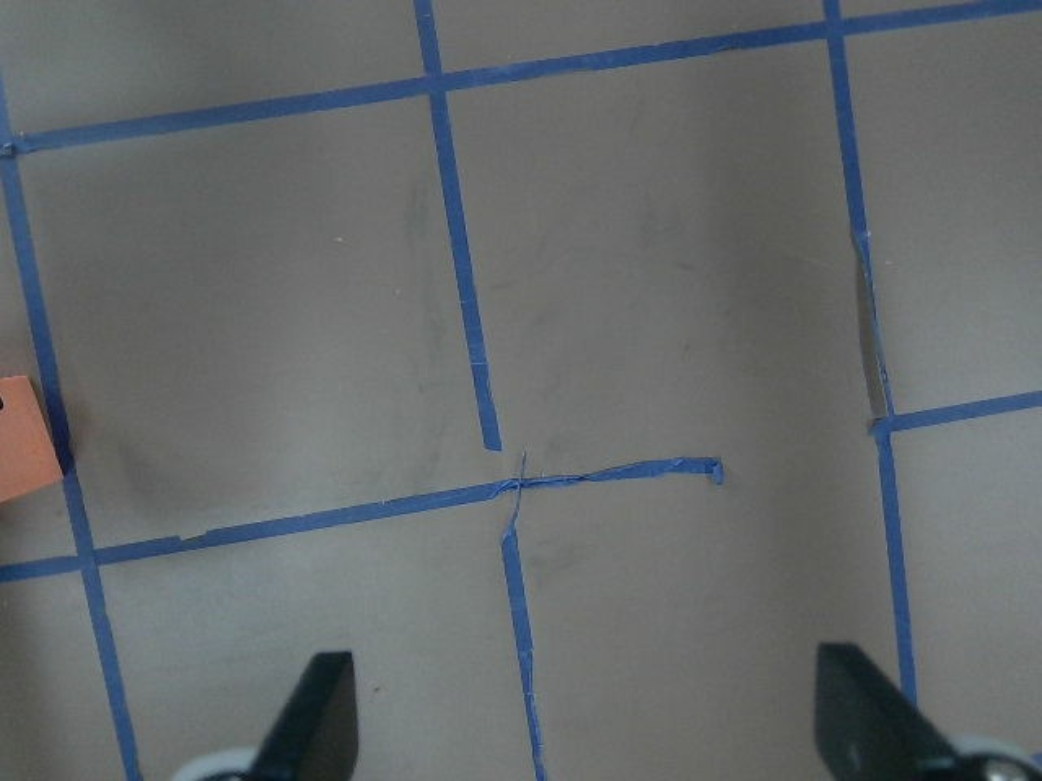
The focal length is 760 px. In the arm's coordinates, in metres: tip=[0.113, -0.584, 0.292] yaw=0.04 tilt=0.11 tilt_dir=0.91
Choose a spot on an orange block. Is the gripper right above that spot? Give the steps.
Orange block: pixel (30, 467)
Going straight down, the gripper lands at: (515, 480)
Error right in the image ≈ -0.264 m
Error up in the image ≈ 0.020 m
Image right, in the arm's axes = (cos(yaw), sin(yaw)) = (cos(0.04), sin(0.04)) = (0.999, 0.040)
Image up, in the arm's axes = (-sin(yaw), cos(yaw)) = (-0.040, 0.999)
Move = error right * image right + error up * image up = -0.264 * (0.999, 0.040) + 0.020 * (-0.040, 0.999) = (-0.265, 0.009) m
Goal = tip + move = (0.113, -0.584) + (-0.265, 0.009) = (-0.152, -0.575) m
Length of the move = sqrt((-0.265)^2 + 0.009^2) = 0.265 m
Lined up (within 0.02 m)? 0.265 >= 0.02, so no
